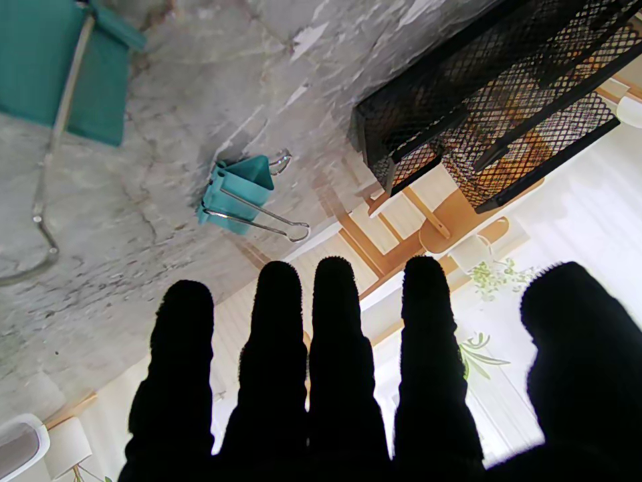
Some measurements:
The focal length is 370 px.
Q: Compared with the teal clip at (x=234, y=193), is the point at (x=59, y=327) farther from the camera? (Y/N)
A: Y
